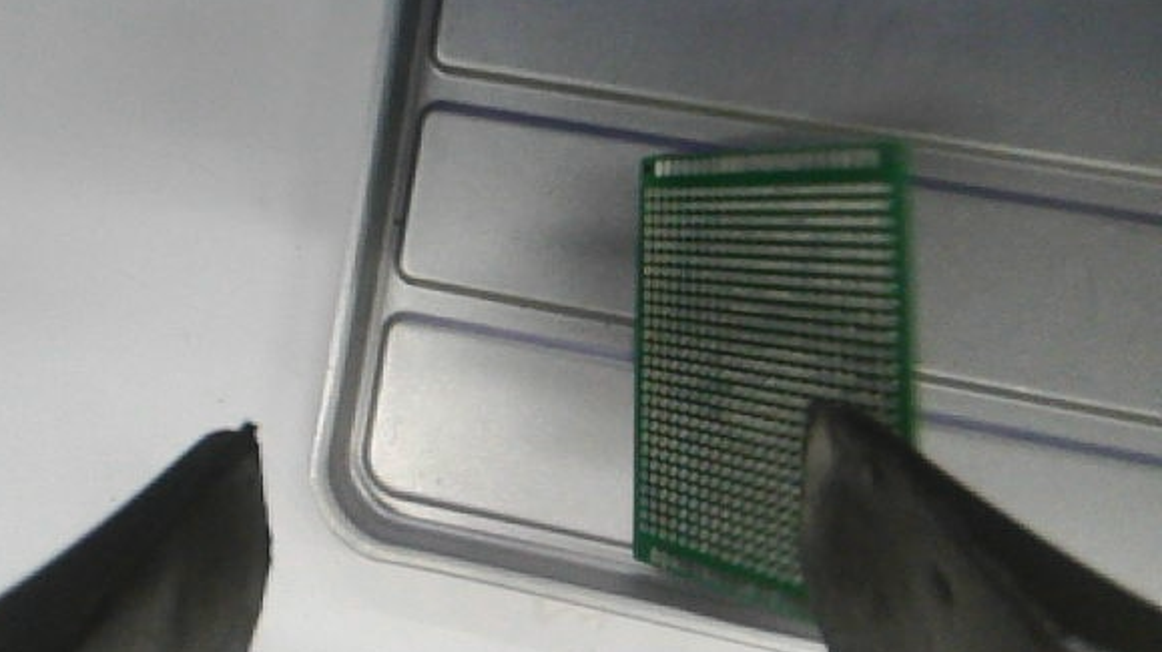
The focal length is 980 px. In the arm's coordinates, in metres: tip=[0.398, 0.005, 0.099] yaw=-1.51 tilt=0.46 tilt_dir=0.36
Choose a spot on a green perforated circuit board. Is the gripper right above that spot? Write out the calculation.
Green perforated circuit board: pixel (761, 346)
Where the gripper would land: (582, 416)
Error right in the image ≈ 0.034 m
Error up in the image ≈ 0.013 m
Image right, in the arm's axes = (cos(yaw), sin(yaw)) = (cos(-1.51), sin(-1.51)) = (0.061, -0.998)
Image up, in the arm's axes = (-sin(yaw), cos(yaw)) = (0.998, 0.061)
Move = error right × image right + error up × image up = 0.034 × (0.061, -0.998) + 0.013 × (0.998, 0.061) = (0.015, -0.033) m
Goal = tip + move = (0.398, 0.005) + (0.015, -0.033) = (0.413, -0.028) m
Distance to move = √(0.015² + (-0.033)²) = 0.036 m
Lined up (within 0.02 m)? 0.036 ≥ 0.02, so no
